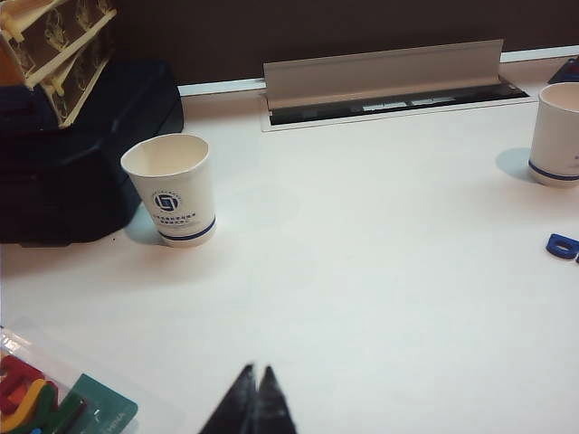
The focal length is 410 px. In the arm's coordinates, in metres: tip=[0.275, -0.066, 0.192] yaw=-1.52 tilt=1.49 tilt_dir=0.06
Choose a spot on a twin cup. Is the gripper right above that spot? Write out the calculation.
Twin cup: pixel (172, 190)
Where the gripper would land: below the picture
Gap right in the picture ~ -0.101 m
Gap up in the picture ~ 0.231 m
Picture right, in the arm's axes = (cos(yaw), sin(yaw)) = (cos(-1.52), sin(-1.52)) = (0.051, -0.999)
Picture up, in the arm's axes = (-sin(yaw), cos(yaw)) = (0.999, 0.051)
Move = gap right * picture right + gap up * picture up = -0.101 * (0.051, -0.999) + 0.231 * (0.999, 0.051) = (0.226, 0.113) m
Goal = tip + move = (0.275, -0.066) + (0.226, 0.113) = (0.501, 0.047) m
Length of the move = sqrt(0.226**2 + 0.113**2) = 0.253 m
Lined up (within 0.02 m)? 0.253 >= 0.02, so no
